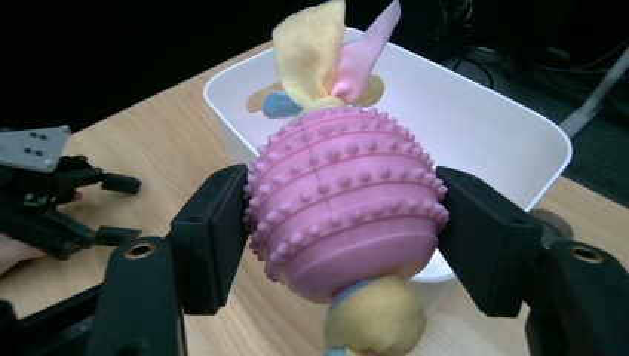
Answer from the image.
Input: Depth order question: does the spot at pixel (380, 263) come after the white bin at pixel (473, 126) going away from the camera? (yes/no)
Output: no
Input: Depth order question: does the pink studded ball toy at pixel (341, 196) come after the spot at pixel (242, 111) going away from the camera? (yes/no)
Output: no
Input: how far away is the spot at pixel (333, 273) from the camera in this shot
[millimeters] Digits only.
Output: 77
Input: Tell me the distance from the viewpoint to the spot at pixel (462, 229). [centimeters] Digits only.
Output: 8.6
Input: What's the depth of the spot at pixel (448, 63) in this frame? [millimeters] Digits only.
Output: 1719
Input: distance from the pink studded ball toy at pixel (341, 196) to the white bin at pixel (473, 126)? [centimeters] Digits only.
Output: 25.4
